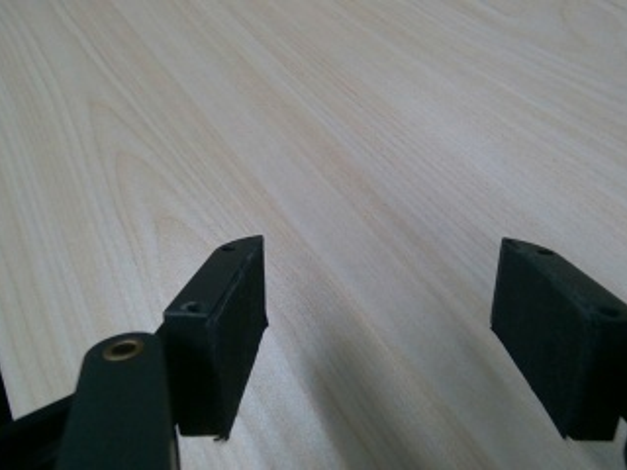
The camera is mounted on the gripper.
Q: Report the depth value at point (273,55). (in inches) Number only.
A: 7
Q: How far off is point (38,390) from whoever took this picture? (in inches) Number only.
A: 5
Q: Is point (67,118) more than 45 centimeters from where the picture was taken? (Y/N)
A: N
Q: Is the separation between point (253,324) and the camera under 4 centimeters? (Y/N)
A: N
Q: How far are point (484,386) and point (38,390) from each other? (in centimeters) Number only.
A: 13
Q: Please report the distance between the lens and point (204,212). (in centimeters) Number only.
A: 16
